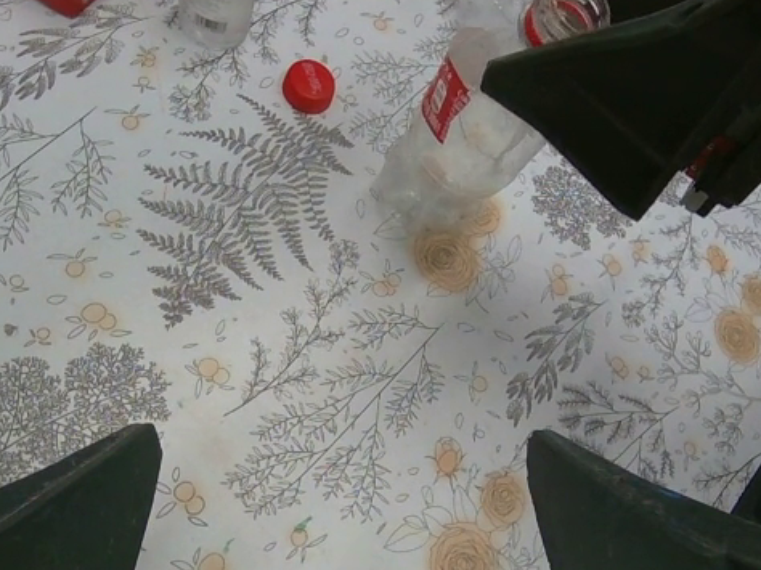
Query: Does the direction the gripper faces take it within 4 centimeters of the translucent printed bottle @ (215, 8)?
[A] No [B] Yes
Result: [A] No
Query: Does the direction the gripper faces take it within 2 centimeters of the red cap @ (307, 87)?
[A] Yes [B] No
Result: [B] No
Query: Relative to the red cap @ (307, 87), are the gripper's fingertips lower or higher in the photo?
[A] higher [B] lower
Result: [B] lower
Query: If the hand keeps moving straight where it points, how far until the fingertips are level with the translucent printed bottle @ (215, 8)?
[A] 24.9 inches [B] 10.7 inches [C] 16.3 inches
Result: [B] 10.7 inches
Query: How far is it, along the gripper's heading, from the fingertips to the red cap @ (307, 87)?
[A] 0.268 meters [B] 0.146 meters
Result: [A] 0.268 meters
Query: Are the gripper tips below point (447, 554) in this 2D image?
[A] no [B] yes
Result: [A] no
